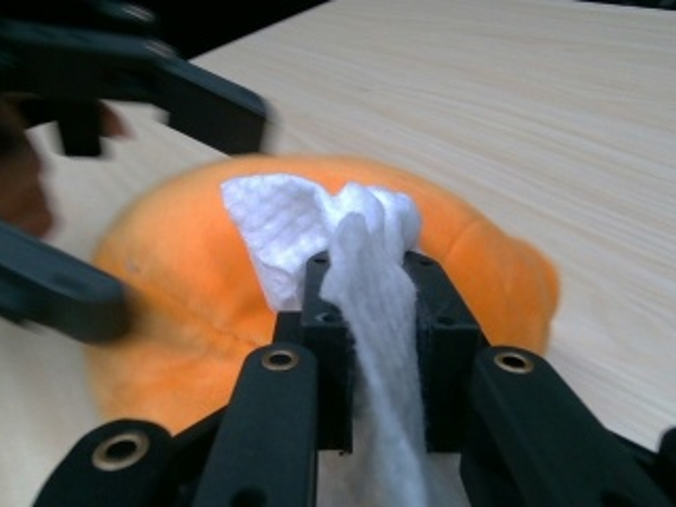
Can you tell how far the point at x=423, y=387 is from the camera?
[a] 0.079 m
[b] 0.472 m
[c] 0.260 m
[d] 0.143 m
[a] 0.079 m
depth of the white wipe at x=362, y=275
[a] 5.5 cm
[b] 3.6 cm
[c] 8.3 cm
[c] 8.3 cm
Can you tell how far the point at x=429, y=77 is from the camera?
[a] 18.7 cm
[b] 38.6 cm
[b] 38.6 cm
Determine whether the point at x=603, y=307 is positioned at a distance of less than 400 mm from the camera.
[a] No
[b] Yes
[b] Yes
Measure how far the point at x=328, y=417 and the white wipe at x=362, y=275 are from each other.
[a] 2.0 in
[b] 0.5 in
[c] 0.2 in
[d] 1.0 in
[d] 1.0 in
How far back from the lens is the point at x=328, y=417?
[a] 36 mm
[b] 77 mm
[b] 77 mm
